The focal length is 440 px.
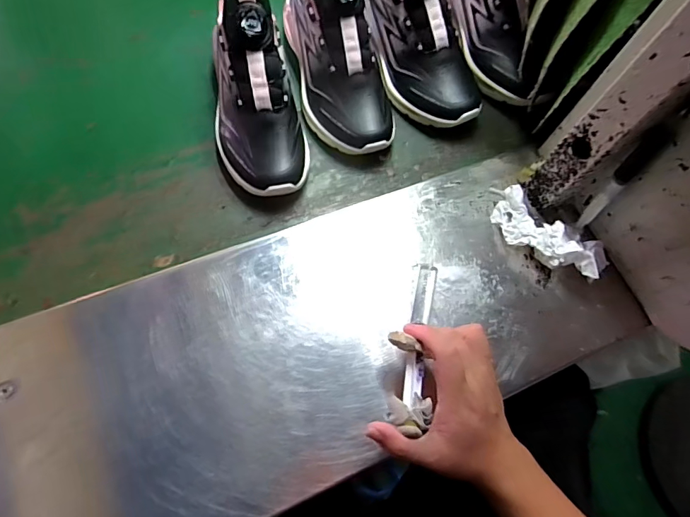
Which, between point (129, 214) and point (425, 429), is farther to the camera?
point (129, 214)

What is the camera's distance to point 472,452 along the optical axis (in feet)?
1.110

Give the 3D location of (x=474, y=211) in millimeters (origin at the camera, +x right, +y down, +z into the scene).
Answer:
(139, -50, 473)

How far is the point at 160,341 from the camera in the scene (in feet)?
1.299

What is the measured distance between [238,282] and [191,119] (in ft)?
0.717

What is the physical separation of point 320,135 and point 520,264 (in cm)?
26.7

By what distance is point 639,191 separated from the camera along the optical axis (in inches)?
15.69

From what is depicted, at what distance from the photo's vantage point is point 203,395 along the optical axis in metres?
0.384

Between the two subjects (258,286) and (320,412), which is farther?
(258,286)

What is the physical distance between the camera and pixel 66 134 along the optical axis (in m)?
0.495

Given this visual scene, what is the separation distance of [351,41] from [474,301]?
30.0cm

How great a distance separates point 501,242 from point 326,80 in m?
0.261

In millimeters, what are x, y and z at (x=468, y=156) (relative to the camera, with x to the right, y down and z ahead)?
(151, -125, 540)

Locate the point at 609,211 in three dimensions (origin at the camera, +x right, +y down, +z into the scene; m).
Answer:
(0.262, -0.046, 0.433)

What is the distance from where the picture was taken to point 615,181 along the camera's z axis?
1.317ft

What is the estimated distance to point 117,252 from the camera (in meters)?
0.456

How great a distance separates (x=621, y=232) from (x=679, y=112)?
131 millimetres

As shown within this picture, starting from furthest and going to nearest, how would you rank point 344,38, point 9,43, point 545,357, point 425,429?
point 9,43 > point 344,38 > point 545,357 > point 425,429

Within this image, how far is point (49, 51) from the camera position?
0.528 metres

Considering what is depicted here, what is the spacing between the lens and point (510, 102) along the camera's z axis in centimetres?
53.1

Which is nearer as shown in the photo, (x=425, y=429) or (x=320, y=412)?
(x=425, y=429)

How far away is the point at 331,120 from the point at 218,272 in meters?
0.209

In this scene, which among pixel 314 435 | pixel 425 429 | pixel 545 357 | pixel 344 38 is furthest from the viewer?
pixel 344 38
